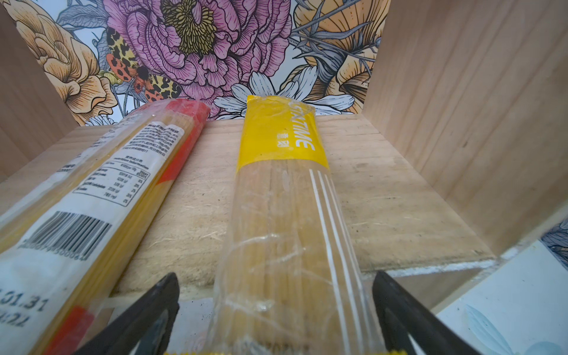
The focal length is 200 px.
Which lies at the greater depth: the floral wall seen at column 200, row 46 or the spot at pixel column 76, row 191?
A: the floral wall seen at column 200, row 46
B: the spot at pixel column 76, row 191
A
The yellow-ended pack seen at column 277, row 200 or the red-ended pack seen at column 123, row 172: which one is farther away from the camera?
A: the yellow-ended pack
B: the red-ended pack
B
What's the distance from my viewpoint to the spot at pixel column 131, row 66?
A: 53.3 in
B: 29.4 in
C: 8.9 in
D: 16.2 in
D
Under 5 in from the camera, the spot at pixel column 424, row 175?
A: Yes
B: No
B
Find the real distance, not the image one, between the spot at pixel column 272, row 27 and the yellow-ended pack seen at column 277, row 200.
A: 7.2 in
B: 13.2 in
B
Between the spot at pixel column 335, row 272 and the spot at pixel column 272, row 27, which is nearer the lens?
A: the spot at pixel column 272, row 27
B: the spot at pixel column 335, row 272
B
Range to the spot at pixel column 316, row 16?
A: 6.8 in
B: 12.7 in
B
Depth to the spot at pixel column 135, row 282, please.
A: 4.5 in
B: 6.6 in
A
